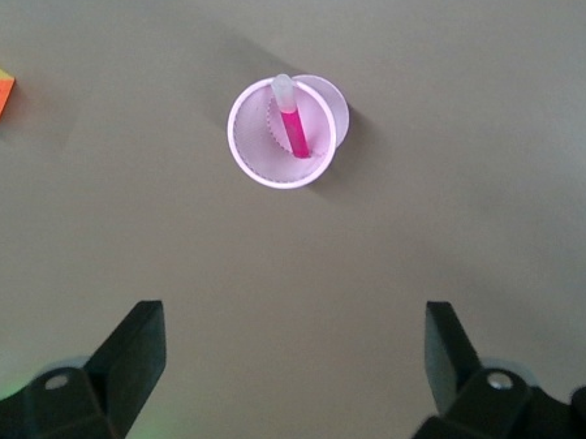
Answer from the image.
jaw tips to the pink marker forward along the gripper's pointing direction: 0.23 m
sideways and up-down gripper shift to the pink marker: 0.02 m left and 0.09 m up
